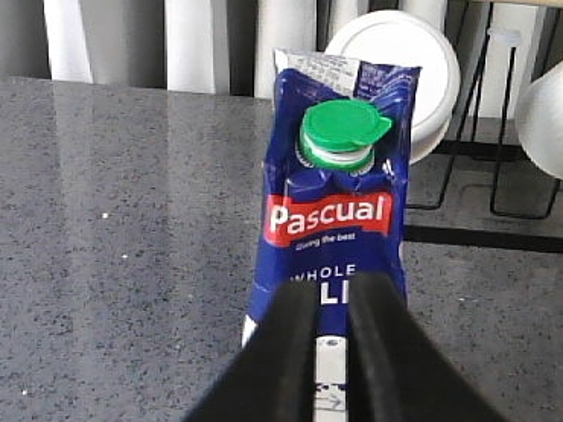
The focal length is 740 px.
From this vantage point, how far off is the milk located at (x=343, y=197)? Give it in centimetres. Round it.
29 centimetres
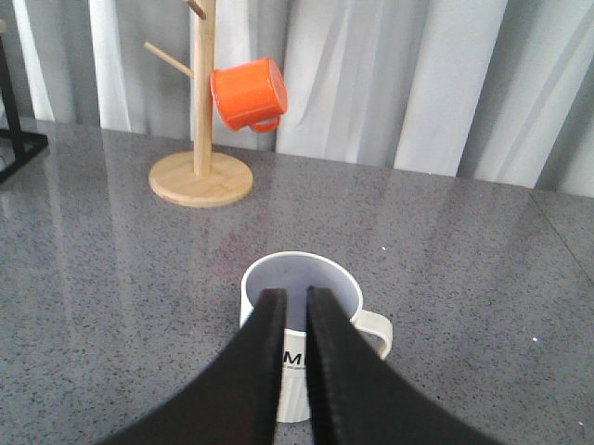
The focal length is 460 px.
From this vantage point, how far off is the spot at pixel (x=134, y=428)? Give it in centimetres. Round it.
6 centimetres
